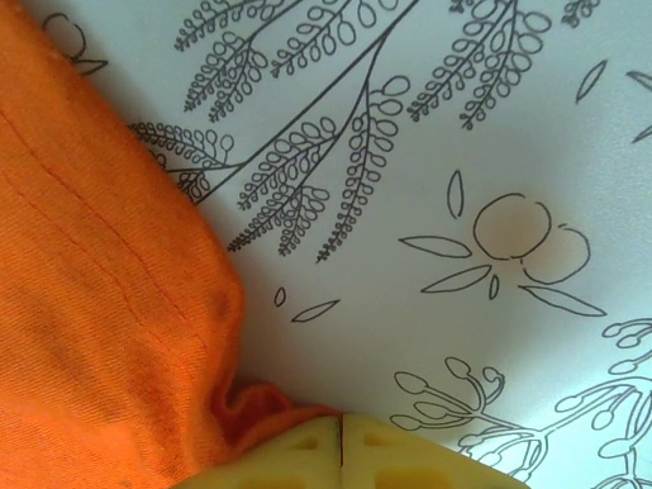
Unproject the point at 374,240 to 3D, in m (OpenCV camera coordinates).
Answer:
(0.007, -0.001, 0.074)

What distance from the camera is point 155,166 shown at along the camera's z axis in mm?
73

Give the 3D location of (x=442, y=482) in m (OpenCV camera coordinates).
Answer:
(0.016, 0.034, 0.069)

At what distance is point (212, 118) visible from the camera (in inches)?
2.73

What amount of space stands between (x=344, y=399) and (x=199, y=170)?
0.047m

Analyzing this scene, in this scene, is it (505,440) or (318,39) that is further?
(505,440)

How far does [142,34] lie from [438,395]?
0.072 metres

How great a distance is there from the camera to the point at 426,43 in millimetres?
61

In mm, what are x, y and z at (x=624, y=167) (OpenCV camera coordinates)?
(39, -10, 63)

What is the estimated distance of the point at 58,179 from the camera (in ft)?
0.236

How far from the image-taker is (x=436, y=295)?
76mm

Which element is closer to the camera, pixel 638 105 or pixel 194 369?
pixel 638 105

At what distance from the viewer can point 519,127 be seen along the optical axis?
0.063 metres

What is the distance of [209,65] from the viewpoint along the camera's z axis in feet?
0.217

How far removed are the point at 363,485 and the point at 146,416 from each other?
0.140 feet

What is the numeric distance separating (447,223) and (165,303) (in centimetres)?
4.6

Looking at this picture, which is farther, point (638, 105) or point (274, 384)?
point (274, 384)

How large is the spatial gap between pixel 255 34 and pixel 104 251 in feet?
0.130

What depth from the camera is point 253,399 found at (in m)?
0.087

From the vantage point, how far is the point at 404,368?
8.4 centimetres

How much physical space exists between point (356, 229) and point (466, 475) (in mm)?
38
